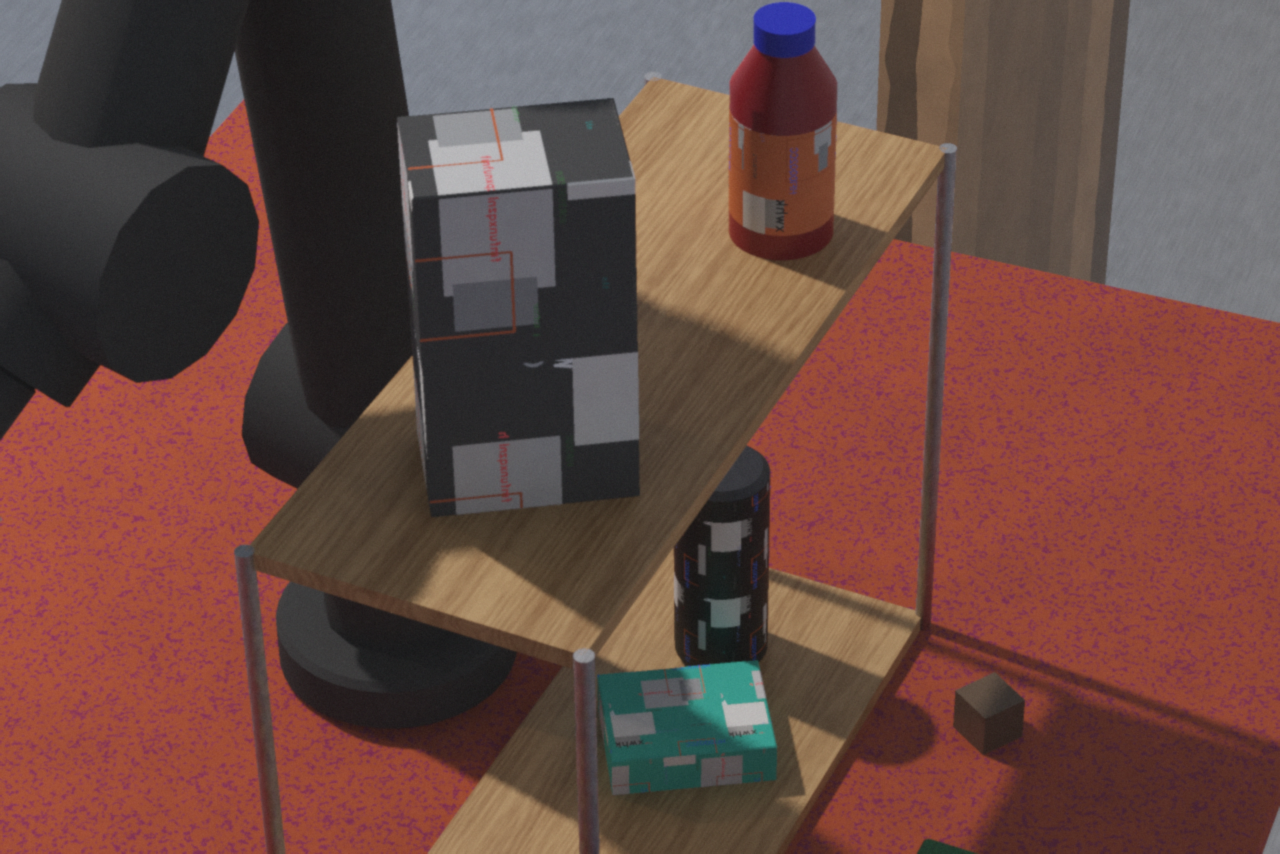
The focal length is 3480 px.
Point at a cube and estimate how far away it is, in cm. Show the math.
Position in the image: (988, 713)
Edge pixels: (956, 728), (1022, 697)
Size in pixels = √((1022 - 956)² + (728 - 697)²) = 73 px
Real size ≈ 4.2 cm
Depth = focal length · real size / size in pixels = 3480 · 4.2 / 73 = 200.2 cm
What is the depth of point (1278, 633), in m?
1.998
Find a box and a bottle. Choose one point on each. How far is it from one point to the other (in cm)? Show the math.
Box: at (522, 304), depth ≈ 150.5 cm
Bottle: at (782, 139), depth ≈ 168.1 cm
Offset across the image ≈ 14.7 cm
Depth offset = 168.1 - 150.5 = 17.6 cm
Distance = √(offset across the image² + depth offset²) = √(14.7² + 17.6²) = 22.9 cm
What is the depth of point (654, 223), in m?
1.752
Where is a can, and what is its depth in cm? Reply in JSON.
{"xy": [726, 570], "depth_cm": 190.7}
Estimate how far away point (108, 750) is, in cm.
193.1
